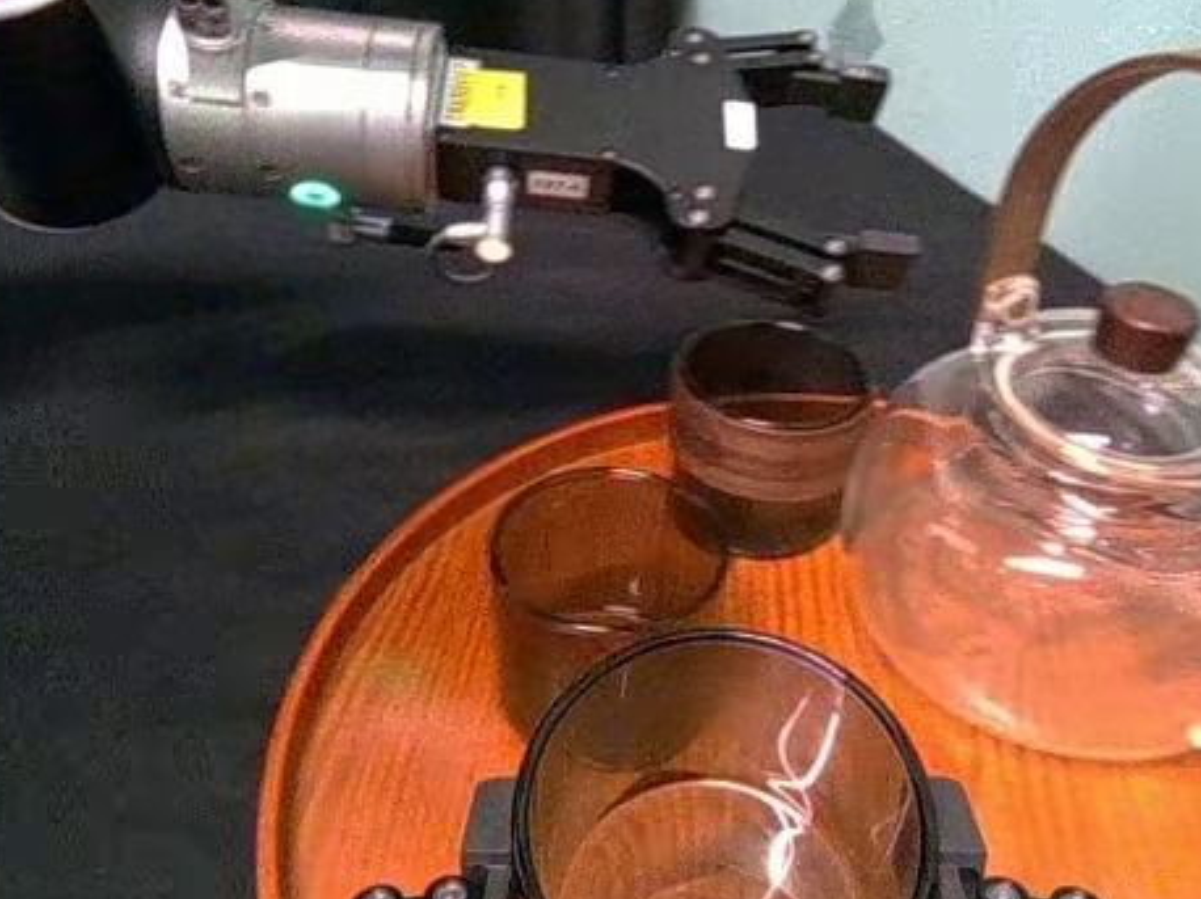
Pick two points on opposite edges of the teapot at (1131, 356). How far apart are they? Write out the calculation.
Real size ≈ 18.6 cm
Edge pixels: (1101, 70), (1173, 753)
Size in the image = √((1173 − 1101)² + (753 − 70)²) = 687 px
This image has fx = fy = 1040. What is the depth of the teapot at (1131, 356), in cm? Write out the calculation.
Distance from the camera = focal length × real size ÷ size in the image = 1040 × 18.6 ÷ 687 = 28.2 cm
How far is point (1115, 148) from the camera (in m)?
0.543
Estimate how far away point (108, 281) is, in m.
0.503
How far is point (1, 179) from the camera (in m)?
0.299
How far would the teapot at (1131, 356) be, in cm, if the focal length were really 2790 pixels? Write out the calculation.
Distance from the camera = focal length × real size ÷ size in the image = 2790 × 18.6 ÷ 687 = 75.5 cm
